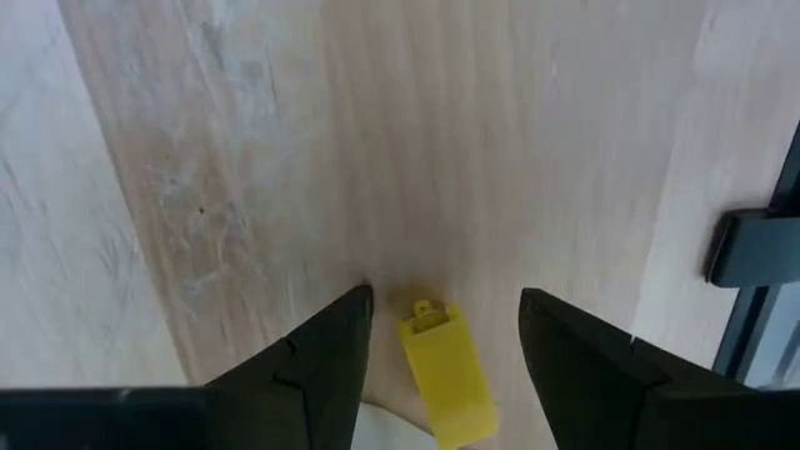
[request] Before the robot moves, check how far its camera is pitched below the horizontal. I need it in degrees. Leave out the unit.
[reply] 63
